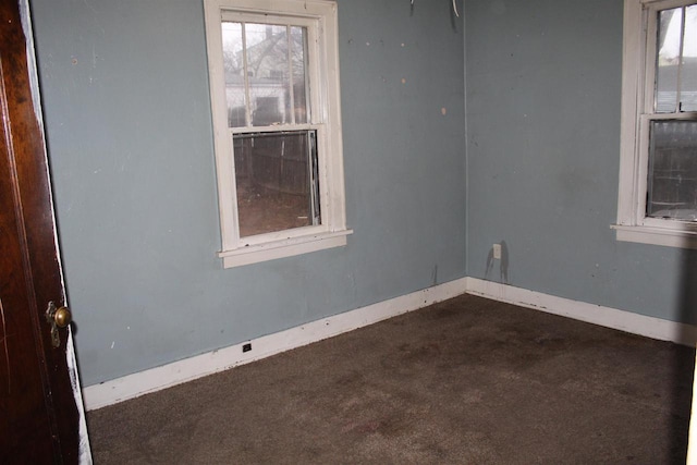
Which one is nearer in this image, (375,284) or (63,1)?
(63,1)

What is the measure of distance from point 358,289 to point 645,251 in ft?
6.15

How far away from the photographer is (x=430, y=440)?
263 cm

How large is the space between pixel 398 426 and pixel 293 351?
3.65ft

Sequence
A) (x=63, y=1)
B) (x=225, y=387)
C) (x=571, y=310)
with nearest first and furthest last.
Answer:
(x=63, y=1) → (x=225, y=387) → (x=571, y=310)

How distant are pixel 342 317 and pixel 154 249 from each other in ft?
4.59

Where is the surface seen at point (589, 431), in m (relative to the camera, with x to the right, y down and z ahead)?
(1.10, 0.91, 2.64)

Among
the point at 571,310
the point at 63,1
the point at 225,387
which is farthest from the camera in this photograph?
the point at 571,310

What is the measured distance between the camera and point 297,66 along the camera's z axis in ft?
11.8

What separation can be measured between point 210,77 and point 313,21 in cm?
83

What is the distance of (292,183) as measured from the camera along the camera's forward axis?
368cm

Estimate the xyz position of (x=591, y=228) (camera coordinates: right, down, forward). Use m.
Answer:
(1.65, -0.03, 3.93)

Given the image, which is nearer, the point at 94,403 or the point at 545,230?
the point at 94,403

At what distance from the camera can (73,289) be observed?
2.90 meters

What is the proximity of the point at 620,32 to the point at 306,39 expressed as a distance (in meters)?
1.95

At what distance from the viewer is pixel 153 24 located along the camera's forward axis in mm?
2988

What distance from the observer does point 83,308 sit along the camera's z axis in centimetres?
294

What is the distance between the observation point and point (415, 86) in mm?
4176

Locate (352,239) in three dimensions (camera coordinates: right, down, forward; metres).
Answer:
(0.03, 0.04, 3.96)

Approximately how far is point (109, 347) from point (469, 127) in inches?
119

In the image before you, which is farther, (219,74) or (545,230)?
(545,230)

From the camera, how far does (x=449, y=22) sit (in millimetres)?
4324

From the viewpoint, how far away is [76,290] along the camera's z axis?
2914mm
